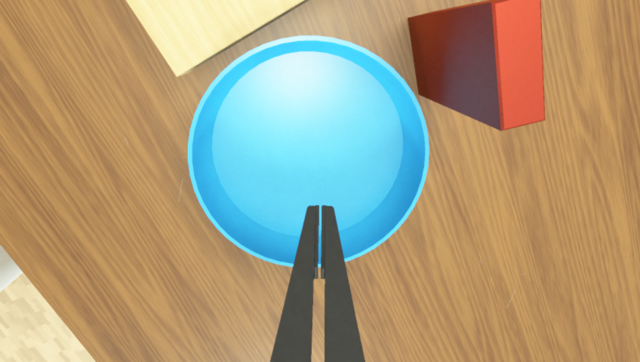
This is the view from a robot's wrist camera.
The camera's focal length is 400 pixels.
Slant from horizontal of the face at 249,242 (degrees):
85
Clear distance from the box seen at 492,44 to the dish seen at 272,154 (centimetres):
0.8
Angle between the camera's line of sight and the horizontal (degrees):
70
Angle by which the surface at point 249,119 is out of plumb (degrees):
90
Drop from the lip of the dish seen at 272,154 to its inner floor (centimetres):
2.4
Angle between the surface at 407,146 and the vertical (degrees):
26
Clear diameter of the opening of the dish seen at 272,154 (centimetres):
12.4
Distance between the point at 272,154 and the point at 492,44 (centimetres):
13.7
